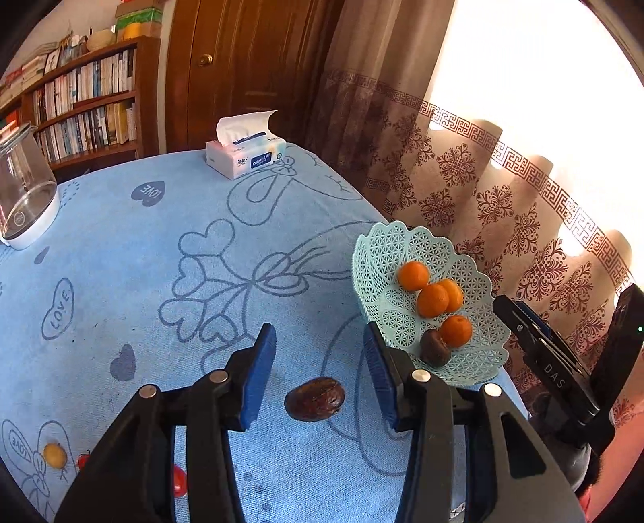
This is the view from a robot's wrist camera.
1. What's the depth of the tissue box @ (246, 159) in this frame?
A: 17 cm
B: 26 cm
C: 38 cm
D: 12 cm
C
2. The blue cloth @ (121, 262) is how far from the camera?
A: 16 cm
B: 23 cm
B
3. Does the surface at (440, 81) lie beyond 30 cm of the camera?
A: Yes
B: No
A
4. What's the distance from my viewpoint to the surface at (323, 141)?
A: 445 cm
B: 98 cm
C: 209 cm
B
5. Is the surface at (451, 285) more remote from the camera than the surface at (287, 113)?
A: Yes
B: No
B
